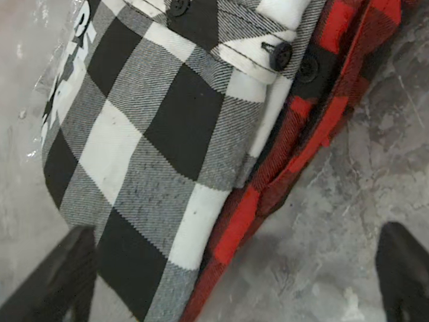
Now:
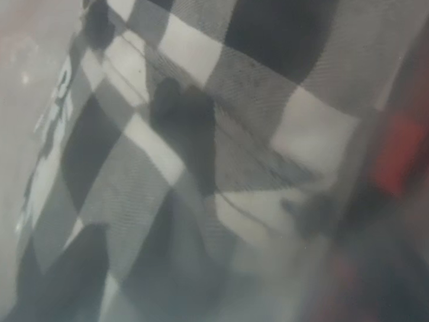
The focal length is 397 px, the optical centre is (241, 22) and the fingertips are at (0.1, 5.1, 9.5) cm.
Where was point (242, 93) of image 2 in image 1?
out of view
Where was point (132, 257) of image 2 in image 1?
[153, 112]
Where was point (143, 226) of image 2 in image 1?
[161, 91]
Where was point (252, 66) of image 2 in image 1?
out of view
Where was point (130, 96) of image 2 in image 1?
[149, 10]
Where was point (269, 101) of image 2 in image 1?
out of view
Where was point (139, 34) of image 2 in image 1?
out of view
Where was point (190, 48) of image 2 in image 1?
out of view
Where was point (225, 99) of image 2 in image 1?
out of view
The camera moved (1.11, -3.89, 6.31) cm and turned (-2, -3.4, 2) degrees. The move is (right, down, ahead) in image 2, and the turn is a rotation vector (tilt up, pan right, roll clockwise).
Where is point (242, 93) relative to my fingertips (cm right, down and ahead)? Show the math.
In image 1: out of view, so can't triangulate
Depth ≈ 13.1 cm
Right of the camera = (x − centre x) × depth / focal length = (242 − 241) × 13.1 / 397 = 0.0 cm
Down from the camera = (y − centre y) × depth / focal length = (93 − 22) × 13.1 / 397 = 2.3 cm
Offset = (right, down, depth) − fingertips = (0.0, 2.3, 13.1) − (0.1, 5.1, 9.5) = (-0.1, -2.8, 3.6) cm
Between the fingers? no
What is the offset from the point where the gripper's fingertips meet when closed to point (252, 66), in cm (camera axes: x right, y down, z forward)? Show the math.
In image 1: out of view, so can't triangulate
Depth ≈ 13.2 cm
Right of the camera = (x − centre x) × depth / focal length = (252 − 241) × 13.2 / 397 = 0.4 cm
Down from the camera = (y − centre y) × depth / focal length = (66 − 22) × 13.2 / 397 = 1.5 cm
Offset = (right, down, depth) − fingertips = (0.4, 1.5, 13.2) − (0.1, 5.1, 9.5) = (0.3, -3.6, 3.7) cm
Between the fingers? no
